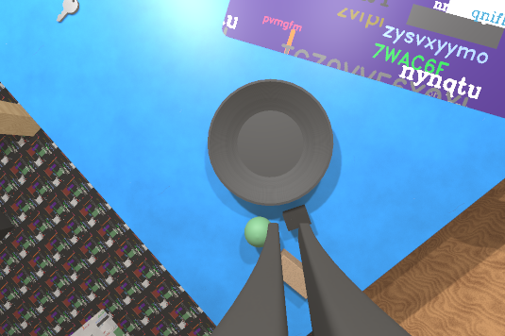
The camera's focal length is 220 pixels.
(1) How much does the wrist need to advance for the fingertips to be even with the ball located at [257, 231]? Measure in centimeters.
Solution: 13.5
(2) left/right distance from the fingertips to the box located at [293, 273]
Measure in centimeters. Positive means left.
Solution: -2.3
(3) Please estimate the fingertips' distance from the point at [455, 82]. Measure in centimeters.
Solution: 32.3
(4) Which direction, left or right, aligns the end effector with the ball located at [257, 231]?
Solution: left
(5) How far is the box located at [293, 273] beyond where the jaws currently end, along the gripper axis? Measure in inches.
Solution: 5.1
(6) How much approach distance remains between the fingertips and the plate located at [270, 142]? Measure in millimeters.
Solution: 202
